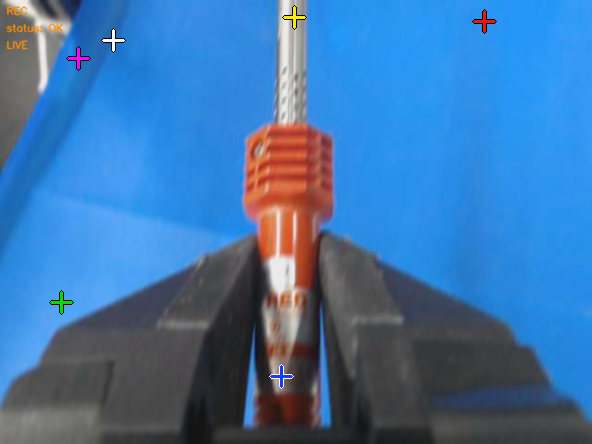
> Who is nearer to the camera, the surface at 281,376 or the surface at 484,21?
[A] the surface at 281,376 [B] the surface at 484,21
A
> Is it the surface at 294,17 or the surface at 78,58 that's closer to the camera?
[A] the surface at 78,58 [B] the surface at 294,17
B
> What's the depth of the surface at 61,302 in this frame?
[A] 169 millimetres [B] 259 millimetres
B
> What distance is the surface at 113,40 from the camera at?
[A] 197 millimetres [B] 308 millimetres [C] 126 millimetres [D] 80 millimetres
B
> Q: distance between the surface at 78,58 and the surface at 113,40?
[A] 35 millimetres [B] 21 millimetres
B
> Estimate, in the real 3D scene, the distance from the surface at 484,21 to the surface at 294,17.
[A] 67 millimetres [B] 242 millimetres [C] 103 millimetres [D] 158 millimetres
D
